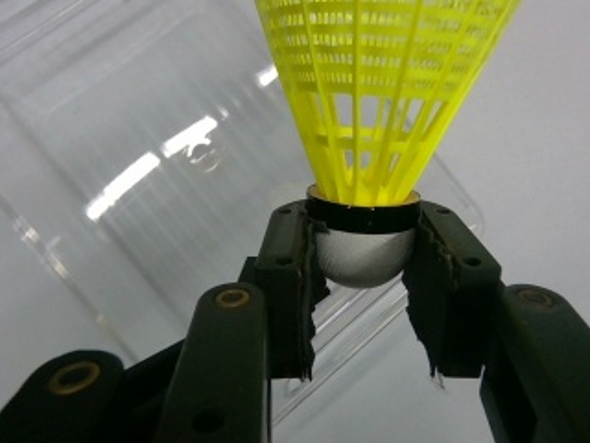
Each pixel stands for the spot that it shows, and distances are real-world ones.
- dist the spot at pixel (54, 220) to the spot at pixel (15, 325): 0.06 metres
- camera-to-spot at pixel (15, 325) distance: 0.23 metres
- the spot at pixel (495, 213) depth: 0.25 metres
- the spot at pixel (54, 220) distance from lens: 0.24 metres
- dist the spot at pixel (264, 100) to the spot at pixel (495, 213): 0.17 metres
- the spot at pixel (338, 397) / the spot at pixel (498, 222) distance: 0.15 metres
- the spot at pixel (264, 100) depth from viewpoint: 0.25 metres
